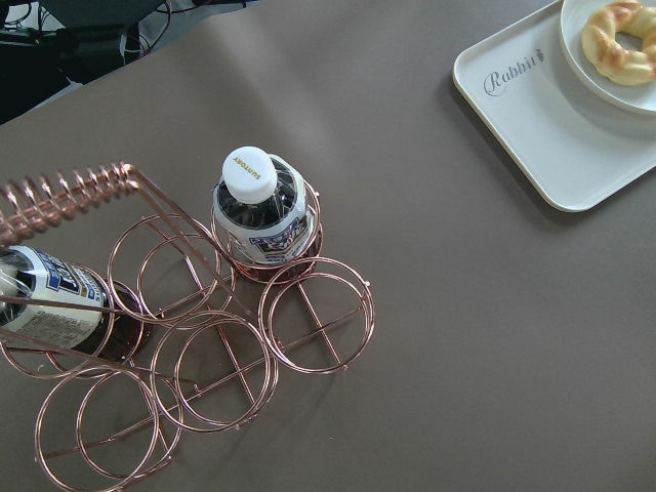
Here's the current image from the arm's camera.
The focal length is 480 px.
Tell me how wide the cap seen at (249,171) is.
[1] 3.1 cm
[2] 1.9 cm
1
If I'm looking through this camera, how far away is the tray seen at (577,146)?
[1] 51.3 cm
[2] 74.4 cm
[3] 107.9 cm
1
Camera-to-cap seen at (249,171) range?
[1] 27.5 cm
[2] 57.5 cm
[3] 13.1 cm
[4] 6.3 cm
1
